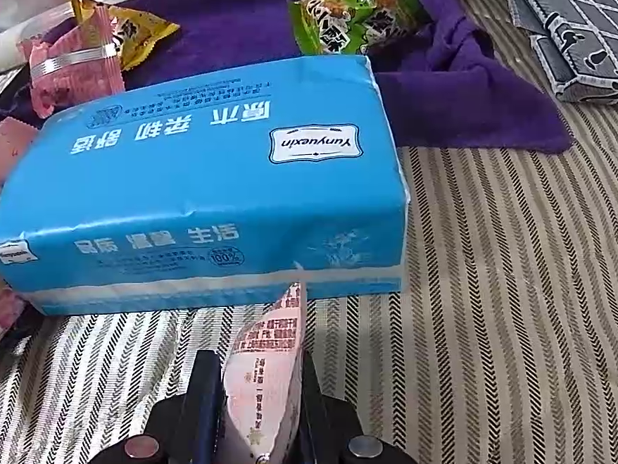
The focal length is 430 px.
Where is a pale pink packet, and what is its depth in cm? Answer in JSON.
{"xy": [262, 409], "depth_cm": 9.1}
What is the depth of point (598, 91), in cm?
17.2
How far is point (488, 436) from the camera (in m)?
0.118
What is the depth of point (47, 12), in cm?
37.2
